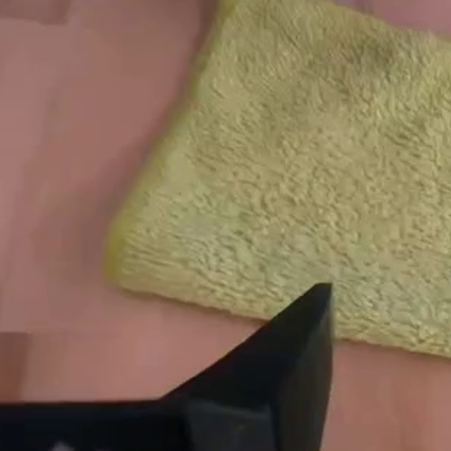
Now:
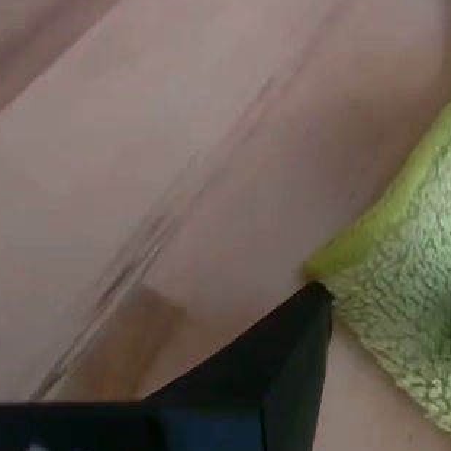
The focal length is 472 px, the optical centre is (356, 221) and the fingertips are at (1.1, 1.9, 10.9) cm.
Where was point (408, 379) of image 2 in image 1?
[201, 295]
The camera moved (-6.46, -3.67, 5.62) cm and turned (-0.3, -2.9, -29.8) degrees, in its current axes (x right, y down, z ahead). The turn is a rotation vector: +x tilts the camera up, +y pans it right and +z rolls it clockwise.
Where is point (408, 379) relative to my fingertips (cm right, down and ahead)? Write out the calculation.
Match in image 1: (201, 295)
Lens distortion: small
With the camera's turn undone = (201, 295) rotated by (0.3, 2.9, 29.8) degrees = (211, 212)
Parallax in x = 211 - 408 = -197 px
Pixels from centre = 211 - 356 = -145 px
Depth = (focal length × move right - pixels from centre × move ahead) / parallax = (472 × (-6.46) - (-145) × 5.62) / (-197) = (-3049.12 - (-814.9)) / (-197) = -2234.22 / (-197) = 11.3 cm
Right of the camera = (x - centre x) × depth / focal length = (408 - 356) × 11.3 / 472 = 1.2 cm
Down from the camera = (y - centre y) × depth / focal length = (379 - 221) × 11.3 / 472 = 3.8 cm
Offset = (right, down, depth) - fingertips = (1.2, 3.8, 11.3) - (1.1, 1.9, 10.9) = (0.1, 1.9, 0.4) cm
Between the fingers? no
